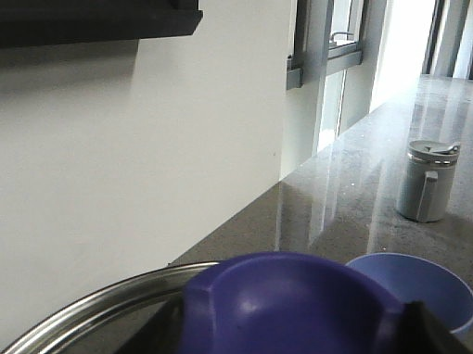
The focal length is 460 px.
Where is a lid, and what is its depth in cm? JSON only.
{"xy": [428, 150], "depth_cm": 77.7}
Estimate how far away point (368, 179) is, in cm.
94.5
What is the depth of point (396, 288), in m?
0.563
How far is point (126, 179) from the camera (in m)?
0.486
